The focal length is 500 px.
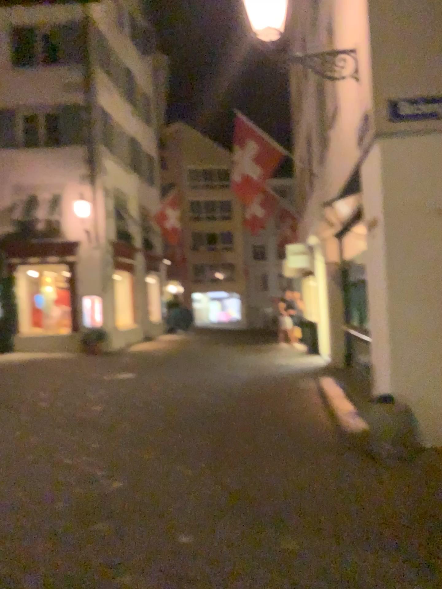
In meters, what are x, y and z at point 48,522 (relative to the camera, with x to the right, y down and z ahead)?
(-1.17, 1.60, 3.41)

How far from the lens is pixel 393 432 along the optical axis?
4.55 metres

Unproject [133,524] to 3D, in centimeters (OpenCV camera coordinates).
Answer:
(-58, 158, 334)

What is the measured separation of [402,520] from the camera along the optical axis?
10.8ft

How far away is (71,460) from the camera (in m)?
4.62

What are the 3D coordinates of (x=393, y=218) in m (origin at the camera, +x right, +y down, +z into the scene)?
(1.68, -0.67, 4.84)

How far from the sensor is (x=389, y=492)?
3.70 meters

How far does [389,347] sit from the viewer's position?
4.78 metres

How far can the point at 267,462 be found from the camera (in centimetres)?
439

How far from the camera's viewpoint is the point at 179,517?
3424mm

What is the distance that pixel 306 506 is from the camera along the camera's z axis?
139 inches

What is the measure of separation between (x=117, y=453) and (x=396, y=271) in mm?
3175

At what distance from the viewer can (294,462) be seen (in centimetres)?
436

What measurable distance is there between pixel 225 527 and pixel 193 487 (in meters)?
0.69
